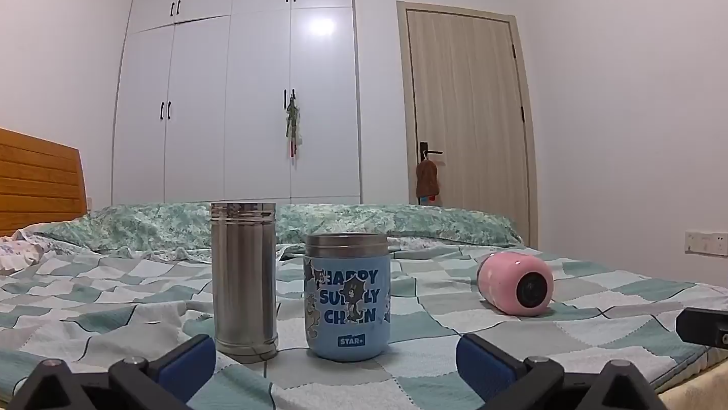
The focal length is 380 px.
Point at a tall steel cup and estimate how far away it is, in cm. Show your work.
Pixel: (244, 236)
Endpoints: (213, 283), (274, 282)
Size in pixels = √((274 - 213)² + (283 - 282)²) = 61 px
Real size ≈ 5.7 cm
Distance from the camera = focal length × real size / size in pixels = 380 × 5.7 / 61 = 35.5 cm
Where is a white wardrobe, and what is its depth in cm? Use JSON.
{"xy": [221, 43], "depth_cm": 222.5}
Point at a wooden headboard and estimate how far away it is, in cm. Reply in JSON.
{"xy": [41, 171], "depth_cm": 143.9}
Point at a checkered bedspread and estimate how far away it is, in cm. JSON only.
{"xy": [86, 298], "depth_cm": 56.5}
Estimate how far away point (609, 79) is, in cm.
147.4
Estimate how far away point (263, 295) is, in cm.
33.7
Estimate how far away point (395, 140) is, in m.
2.294
